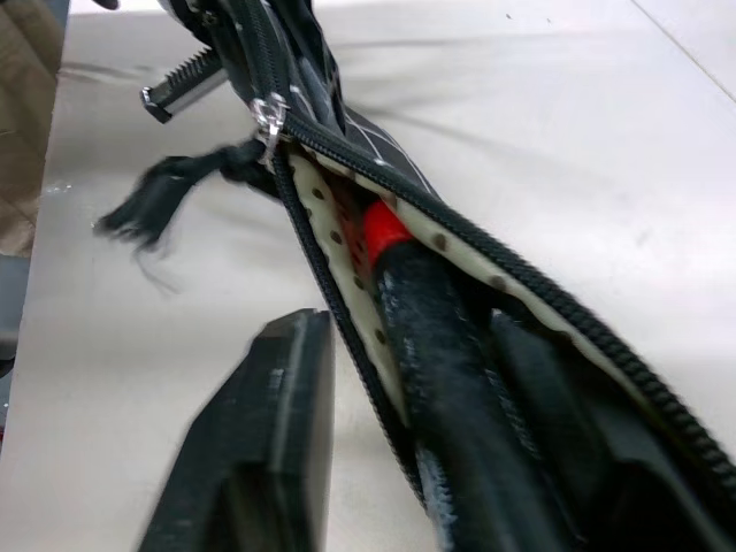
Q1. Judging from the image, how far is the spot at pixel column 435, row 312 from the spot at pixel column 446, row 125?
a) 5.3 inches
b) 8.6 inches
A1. b

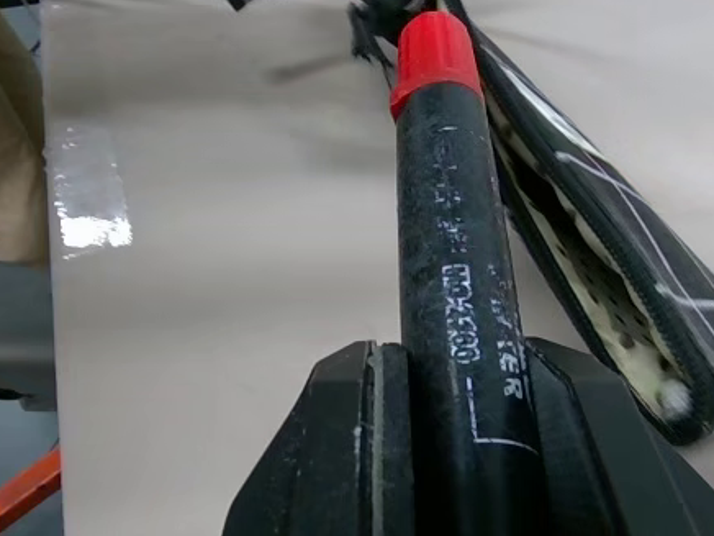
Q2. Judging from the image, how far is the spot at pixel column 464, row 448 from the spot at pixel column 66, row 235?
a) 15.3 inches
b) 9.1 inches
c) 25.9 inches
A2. b

